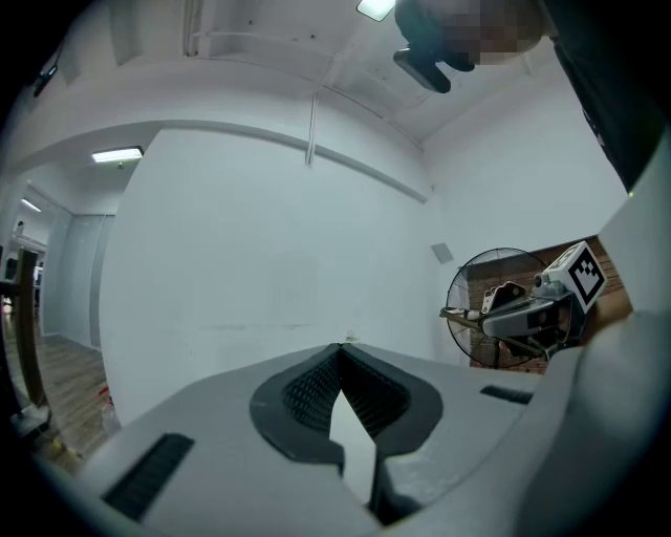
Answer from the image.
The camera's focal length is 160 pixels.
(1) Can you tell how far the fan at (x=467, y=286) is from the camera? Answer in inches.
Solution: about 51 in
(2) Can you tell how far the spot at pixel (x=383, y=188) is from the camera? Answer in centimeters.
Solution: about 120 cm
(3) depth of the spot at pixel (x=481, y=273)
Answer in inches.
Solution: about 47 in
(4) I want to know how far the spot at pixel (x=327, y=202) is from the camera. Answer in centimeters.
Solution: about 91 cm
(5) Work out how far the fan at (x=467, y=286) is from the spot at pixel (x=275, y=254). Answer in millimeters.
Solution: about 1701 mm
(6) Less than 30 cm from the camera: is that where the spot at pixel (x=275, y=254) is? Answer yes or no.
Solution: no
